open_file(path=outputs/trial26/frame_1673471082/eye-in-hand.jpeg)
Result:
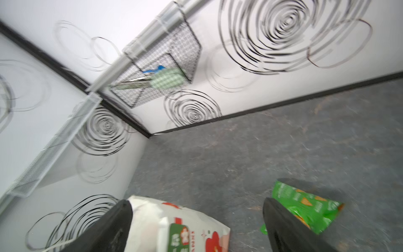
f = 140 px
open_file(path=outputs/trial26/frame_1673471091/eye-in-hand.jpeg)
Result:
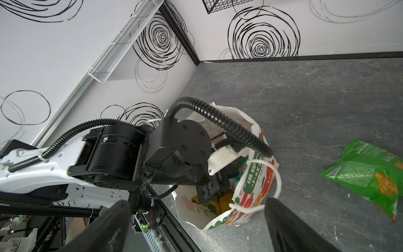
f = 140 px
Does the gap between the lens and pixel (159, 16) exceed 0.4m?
Yes
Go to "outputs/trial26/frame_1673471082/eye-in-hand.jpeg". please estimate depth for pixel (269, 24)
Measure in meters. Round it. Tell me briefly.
About 0.38m from the camera.
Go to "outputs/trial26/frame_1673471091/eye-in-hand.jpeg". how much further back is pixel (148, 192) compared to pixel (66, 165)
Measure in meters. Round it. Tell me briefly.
Roughly 0.44m farther from the camera.
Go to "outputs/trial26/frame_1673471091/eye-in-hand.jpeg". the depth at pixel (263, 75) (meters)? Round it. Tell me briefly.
Roughly 0.59m.
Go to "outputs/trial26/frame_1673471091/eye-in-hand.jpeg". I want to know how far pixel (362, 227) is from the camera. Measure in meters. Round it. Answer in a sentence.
The camera is 0.29m from pixel (362, 227).
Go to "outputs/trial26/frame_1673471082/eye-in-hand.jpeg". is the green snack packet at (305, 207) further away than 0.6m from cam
No
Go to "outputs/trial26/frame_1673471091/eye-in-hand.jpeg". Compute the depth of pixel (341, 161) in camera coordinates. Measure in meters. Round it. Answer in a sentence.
That's 0.33m.
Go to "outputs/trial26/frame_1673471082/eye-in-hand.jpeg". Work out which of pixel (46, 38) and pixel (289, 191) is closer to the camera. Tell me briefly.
Going with pixel (289, 191).
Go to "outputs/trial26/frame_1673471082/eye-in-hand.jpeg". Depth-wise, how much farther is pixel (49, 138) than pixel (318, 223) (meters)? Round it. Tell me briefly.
Looks like 0.35m.
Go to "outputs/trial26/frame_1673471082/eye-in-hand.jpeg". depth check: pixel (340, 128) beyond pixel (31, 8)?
No
